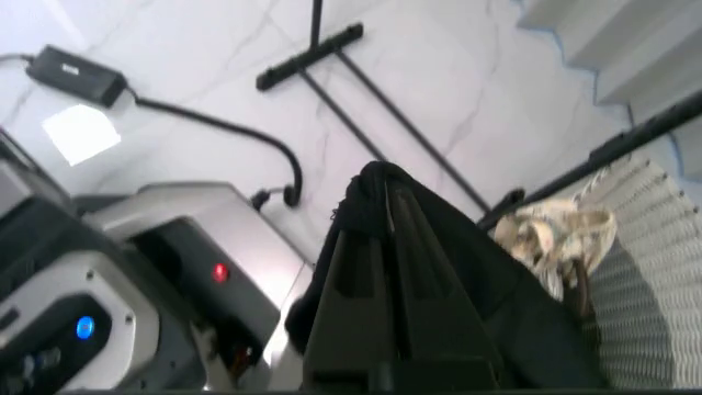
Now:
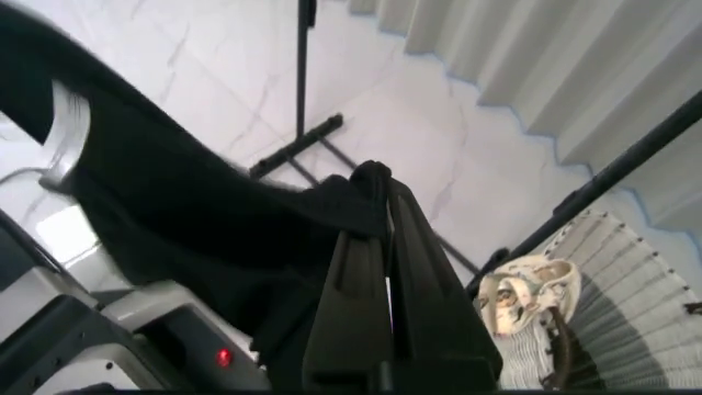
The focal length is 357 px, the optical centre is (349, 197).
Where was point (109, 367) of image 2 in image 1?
[90, 275]
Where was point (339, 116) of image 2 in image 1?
[359, 26]
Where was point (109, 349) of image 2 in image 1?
[91, 257]
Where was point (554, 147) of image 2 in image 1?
[594, 83]
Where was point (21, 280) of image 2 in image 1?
out of view
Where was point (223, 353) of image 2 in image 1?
[219, 270]
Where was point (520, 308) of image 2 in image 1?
[538, 255]
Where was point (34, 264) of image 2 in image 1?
[3, 160]
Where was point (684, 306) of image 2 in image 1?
out of view
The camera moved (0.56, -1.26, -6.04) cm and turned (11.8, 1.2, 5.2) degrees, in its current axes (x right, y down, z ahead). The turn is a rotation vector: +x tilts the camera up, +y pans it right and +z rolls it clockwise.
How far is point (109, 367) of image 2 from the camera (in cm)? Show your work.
Match in image 1: (90, 275)
Lens distortion: small
Without the rotation = (90, 275) rotated by (-11.8, -1.2, -5.2) degrees = (70, 386)
Parallax in x = 70 − 109 = -39 px
Pixels from centre = 70 − 349 = -279 px
Depth = (focal length × move right − pixels from centre × move ahead) / parallax = (357 × 0.56 − (-279) × (-6.04)) / (-39) = (199.92 − 1685.16) / (-39) = -1485.24 / (-39) = 38.1 cm
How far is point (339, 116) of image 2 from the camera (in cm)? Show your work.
Match in image 1: (359, 26)
Lens distortion: small
Without the rotation = (359, 26) rotated by (-11.8, -1.2, -5.2) degrees = (340, 109)
Parallax in y = 109 − 116 = -7 px, too small to triangulate
Depth by eye ≈ 128.2 cm
